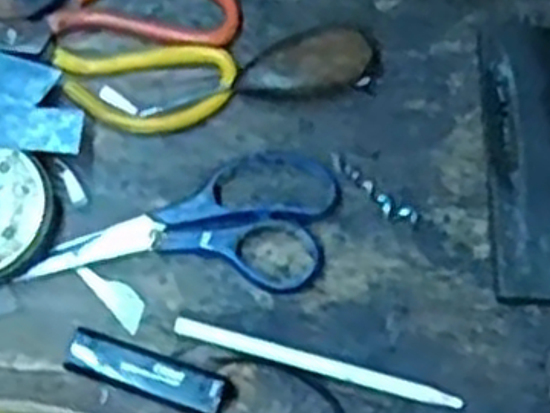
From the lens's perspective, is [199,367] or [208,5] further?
[208,5]

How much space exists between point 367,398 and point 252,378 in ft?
0.19

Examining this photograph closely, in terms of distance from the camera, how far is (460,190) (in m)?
0.55

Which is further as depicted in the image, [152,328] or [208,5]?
[208,5]

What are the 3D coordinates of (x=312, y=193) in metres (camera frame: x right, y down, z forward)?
(0.019, -0.007, 0.540)

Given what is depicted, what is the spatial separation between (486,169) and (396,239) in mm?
61

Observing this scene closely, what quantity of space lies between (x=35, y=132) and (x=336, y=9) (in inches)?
7.03

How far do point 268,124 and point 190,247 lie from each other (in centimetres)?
8.0

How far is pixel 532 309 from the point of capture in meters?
0.53

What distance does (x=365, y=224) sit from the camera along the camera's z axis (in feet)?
1.77

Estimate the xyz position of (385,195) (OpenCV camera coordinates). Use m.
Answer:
(0.057, -0.006, 0.543)

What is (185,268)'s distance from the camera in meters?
0.53

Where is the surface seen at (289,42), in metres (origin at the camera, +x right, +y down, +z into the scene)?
(0.008, -0.087, 0.556)

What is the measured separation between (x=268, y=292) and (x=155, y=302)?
2.28 inches

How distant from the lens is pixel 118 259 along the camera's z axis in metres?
0.53

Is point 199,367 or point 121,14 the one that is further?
point 121,14

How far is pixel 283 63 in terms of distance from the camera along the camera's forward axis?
550 mm

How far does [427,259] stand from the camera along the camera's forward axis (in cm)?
53.8

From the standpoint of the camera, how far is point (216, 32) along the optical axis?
563 mm

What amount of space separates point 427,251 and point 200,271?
0.12 meters

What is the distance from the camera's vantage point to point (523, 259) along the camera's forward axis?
0.52 metres
